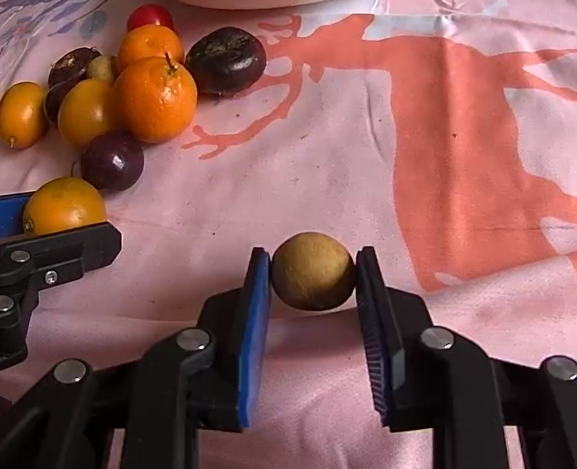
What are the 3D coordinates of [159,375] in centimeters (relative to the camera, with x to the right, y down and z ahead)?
(-2.4, 2.7, 7.2)

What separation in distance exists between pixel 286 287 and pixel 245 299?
0.076ft

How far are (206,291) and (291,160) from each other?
0.065 meters

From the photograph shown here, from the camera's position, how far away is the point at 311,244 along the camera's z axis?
11.9 cm

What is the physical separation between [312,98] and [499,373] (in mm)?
151

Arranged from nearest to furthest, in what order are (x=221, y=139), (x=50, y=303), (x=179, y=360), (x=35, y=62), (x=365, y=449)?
1. (x=179, y=360)
2. (x=365, y=449)
3. (x=50, y=303)
4. (x=221, y=139)
5. (x=35, y=62)

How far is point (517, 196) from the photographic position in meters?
0.143

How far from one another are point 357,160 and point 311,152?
0.020 meters

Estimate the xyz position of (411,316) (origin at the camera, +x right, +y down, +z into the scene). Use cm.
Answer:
(2.7, 1.9, 9.0)

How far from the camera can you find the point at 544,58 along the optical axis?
168mm

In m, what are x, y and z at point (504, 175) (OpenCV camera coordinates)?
(0.085, -0.021, 0.148)

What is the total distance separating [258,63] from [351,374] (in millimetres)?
146

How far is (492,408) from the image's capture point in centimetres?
6.0

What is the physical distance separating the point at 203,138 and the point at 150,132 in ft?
0.086

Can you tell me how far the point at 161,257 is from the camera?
16.5cm

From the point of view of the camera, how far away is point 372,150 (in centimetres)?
16.8

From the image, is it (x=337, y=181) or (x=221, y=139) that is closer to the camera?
(x=337, y=181)

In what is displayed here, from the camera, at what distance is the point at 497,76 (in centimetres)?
17.0

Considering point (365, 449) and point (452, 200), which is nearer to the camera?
point (365, 449)

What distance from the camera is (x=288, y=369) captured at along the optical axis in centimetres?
12.9

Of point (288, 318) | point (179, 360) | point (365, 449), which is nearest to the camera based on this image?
point (179, 360)

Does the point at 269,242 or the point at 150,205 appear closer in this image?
the point at 269,242

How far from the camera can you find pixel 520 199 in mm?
142
